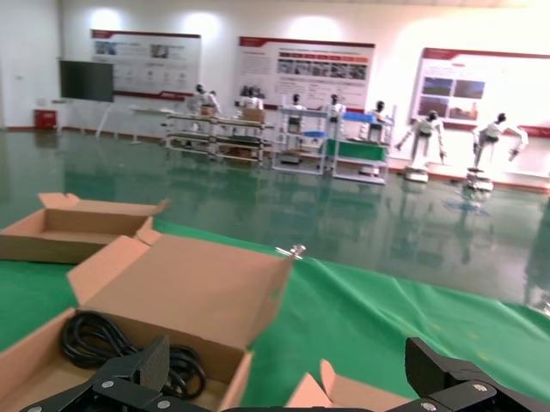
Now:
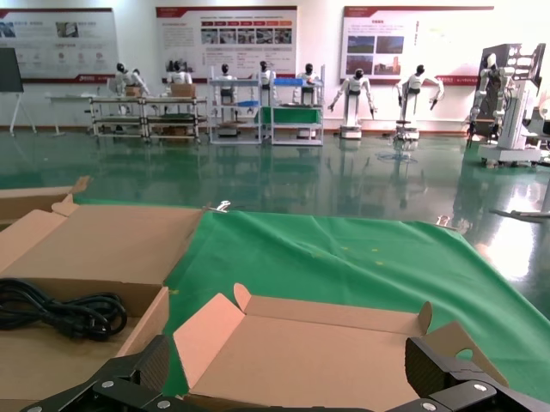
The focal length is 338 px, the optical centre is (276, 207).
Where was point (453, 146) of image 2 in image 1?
[531, 202]
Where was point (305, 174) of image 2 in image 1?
[362, 211]
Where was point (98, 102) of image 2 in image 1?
[174, 118]
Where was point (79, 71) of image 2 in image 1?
[162, 88]
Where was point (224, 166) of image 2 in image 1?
[282, 193]
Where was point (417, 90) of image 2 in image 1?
[495, 138]
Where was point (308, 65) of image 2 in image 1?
[380, 102]
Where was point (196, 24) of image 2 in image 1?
[274, 54]
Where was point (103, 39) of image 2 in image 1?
[188, 62]
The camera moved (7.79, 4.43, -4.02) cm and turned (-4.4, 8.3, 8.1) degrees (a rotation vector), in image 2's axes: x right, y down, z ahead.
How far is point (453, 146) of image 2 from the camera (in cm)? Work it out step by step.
Same point in image 1: (531, 202)
Lens distortion: small
Corrected for the turn = (531, 202) rotated by (4.4, -8.3, -8.1) degrees = (458, 148)
Shift in x = 458 - 453 = 5 px, too small to triangulate
Estimated depth ~ 528.0 cm
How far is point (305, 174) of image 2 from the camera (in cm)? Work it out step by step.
Same point in image 1: (362, 211)
Lens distortion: small
Corrected for the turn = (362, 211) rotated by (4.4, -8.3, -8.1) degrees = (310, 177)
Shift in x = 310 - 305 = 5 px, too small to triangulate
Estimated depth ~ 376.7 cm
